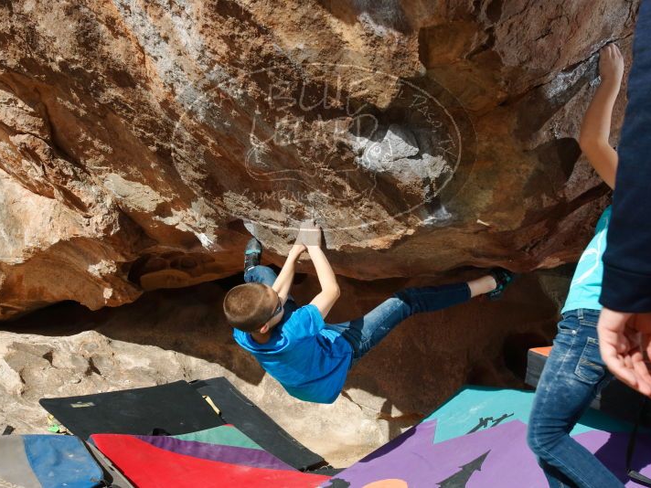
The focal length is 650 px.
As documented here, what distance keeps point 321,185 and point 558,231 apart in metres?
0.89

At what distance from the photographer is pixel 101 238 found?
10.5 ft

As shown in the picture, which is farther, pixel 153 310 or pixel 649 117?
pixel 153 310

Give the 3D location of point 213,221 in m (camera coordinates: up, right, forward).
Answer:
(0.10, -0.49, 2.86)

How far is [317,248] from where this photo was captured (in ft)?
8.32

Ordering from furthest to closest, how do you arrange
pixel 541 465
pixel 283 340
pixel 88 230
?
1. pixel 88 230
2. pixel 283 340
3. pixel 541 465

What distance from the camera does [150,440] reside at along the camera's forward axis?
300 centimetres

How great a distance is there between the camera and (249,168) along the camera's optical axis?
8.01ft

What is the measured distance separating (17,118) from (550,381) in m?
2.43

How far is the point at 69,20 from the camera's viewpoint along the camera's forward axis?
7.61 feet

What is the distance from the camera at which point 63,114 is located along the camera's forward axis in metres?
2.81

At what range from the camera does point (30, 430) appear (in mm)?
3133

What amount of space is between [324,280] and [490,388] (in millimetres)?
985

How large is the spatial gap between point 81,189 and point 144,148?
563mm

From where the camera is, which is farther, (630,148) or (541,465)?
(541,465)

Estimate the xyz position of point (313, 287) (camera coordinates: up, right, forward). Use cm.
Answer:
(-25, -7, 377)

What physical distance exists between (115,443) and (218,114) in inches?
62.0

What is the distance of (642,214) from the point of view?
2.56 feet

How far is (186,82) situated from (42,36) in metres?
0.70

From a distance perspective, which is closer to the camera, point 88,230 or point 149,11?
point 149,11

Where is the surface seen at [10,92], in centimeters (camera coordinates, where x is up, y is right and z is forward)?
(65, -136, 281)

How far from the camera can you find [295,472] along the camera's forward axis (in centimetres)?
299

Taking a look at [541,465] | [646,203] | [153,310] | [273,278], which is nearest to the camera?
[646,203]
